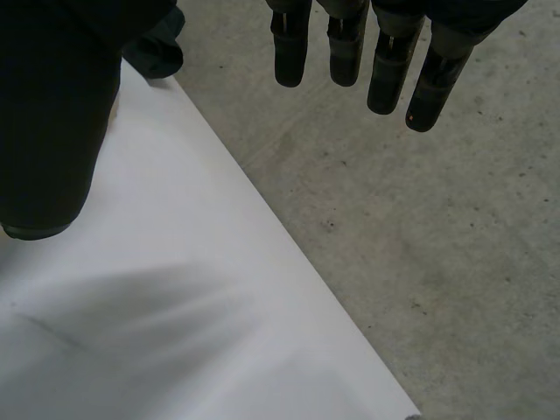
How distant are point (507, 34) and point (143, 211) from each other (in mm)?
625

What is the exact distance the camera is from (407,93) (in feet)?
2.007

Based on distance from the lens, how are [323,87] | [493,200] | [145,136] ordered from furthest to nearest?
[323,87] > [493,200] > [145,136]

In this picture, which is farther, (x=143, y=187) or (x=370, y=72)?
(x=370, y=72)

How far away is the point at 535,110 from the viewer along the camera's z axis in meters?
0.540

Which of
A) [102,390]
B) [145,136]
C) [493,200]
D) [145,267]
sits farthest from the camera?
[493,200]

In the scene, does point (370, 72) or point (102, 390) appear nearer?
point (102, 390)

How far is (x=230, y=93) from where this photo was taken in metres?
0.745

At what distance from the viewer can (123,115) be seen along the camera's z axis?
0.435m

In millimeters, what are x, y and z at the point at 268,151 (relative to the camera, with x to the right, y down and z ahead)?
(-18, -113, 707)

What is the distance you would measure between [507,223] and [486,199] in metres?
0.049

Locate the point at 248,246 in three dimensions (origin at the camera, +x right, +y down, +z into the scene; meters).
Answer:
(-0.039, 0.053, 0.469)

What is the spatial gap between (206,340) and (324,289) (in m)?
0.373

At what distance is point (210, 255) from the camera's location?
37.1 centimetres

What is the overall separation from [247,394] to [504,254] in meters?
0.481

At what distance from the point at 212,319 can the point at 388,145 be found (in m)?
0.462

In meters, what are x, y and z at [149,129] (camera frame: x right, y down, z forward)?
(-0.174, -0.107, 0.470)

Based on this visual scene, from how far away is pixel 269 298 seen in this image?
0.417 meters

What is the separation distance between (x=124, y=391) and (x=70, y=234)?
0.114m

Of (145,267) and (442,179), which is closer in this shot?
(145,267)

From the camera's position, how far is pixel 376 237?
0.621 meters

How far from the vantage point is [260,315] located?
369 mm

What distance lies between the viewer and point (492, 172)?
55.9 cm
